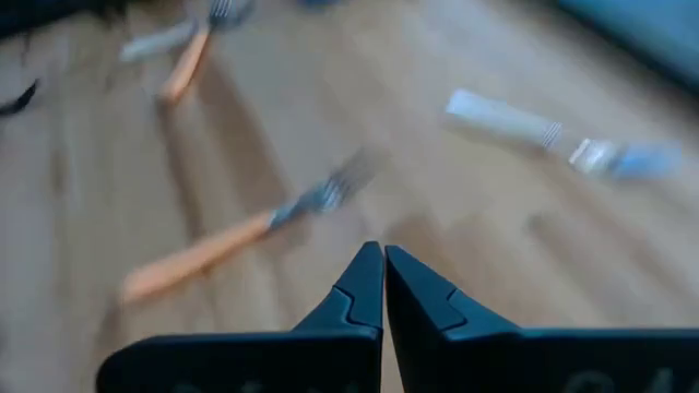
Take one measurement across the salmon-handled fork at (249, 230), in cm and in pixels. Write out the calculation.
True size: about 22.1 cm
Endpoints: (119, 300), (381, 161)
Size in the image = sqrt((381 - 119)^2 + (300 - 161)^2) = 297 px
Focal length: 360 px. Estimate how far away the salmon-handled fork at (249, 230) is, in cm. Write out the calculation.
Depth = focal length * true size / size in the image = 360 * 22.1 / 297 = 26.8 cm
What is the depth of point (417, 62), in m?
0.352
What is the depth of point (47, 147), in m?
0.339
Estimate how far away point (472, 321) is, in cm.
6.1
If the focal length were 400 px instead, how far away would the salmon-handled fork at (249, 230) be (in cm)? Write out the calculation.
Depth = focal length * true size / size in the image = 400 * 22.1 / 297 = 29.8 cm
